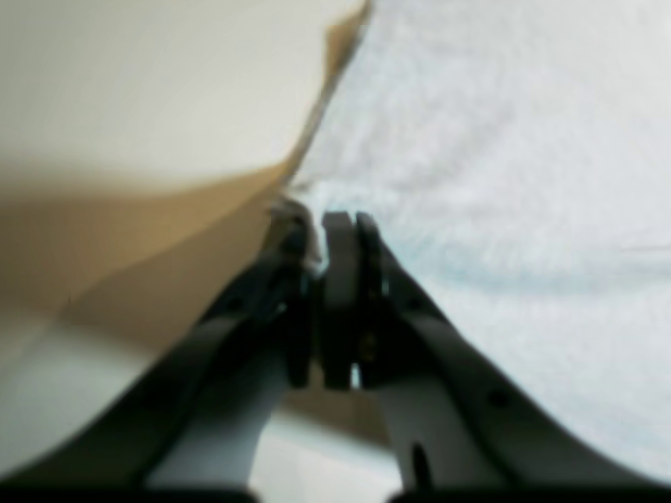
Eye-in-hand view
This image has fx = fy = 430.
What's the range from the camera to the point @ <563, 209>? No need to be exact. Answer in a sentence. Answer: The depth is 26cm.
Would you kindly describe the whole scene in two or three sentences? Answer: A pale grey or bluish-white cloth covers much of the right side of the view, with a soft fold running across it. Dark gripper fingers reach in from the bottom and meet at the cloth's edge. The plain, cream-white surface on the left is crossed by soft brownish shadows, and the image is rather blurry.
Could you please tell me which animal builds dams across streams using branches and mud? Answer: The beaver.
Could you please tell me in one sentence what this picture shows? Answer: It shows a blurry close-up of a dark gripper at the edge of a pale, light grey piece of fabric lying on a whitish surface.
